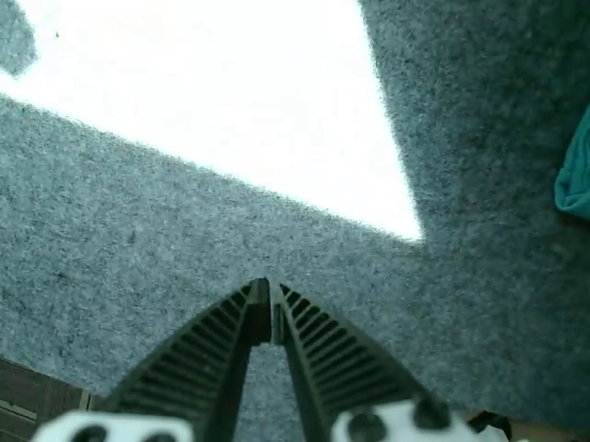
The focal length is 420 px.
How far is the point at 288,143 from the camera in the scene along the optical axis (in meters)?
0.233

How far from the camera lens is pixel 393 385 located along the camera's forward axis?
83mm

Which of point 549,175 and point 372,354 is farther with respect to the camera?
point 549,175

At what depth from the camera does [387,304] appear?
24.5 cm

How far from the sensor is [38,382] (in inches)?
43.99

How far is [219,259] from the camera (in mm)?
255

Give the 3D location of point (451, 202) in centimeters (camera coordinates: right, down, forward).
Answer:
(8.6, -1.1, 22.7)

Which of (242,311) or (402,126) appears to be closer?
(242,311)

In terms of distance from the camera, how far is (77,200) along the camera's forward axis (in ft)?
0.852

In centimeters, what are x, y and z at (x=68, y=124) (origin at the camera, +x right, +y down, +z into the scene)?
(-13.4, -5.8, 24.9)

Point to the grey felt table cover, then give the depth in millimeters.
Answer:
(479, 305), 236 millimeters

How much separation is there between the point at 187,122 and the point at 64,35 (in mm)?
85

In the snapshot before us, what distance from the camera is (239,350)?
105 mm

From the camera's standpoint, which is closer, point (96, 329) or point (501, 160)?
point (501, 160)

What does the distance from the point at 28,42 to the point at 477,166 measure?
26.3 cm

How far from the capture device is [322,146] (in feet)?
0.756

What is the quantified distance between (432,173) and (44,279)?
253 millimetres

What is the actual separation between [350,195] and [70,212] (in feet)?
0.573
